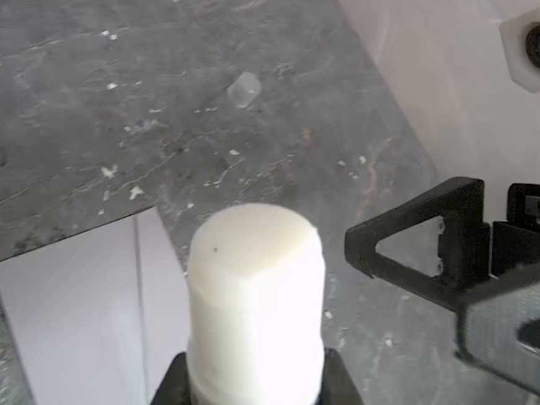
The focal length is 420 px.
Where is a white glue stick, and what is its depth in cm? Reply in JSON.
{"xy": [255, 262], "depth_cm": 6.3}
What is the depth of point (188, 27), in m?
0.44
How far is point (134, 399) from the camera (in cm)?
24.6
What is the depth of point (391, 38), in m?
0.74
